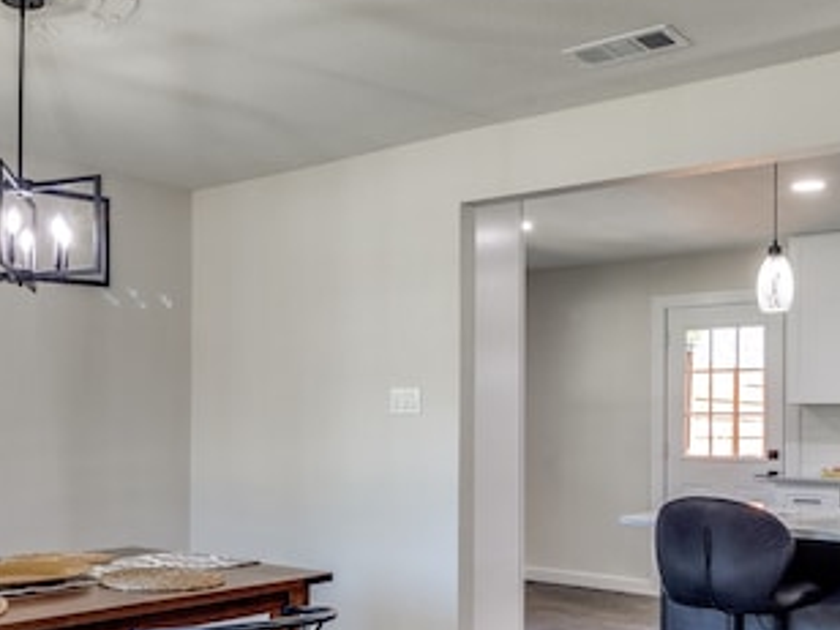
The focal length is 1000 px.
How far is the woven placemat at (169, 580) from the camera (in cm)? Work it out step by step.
Edge pixels: (97, 580), (224, 580)
Actual size ≈ 34.9 cm
Size in pixels = 224 - 97 = 127 px
Depth = focal length · actual size / size in pixels = 1000 · 34.9 / 127 = 274.8 cm
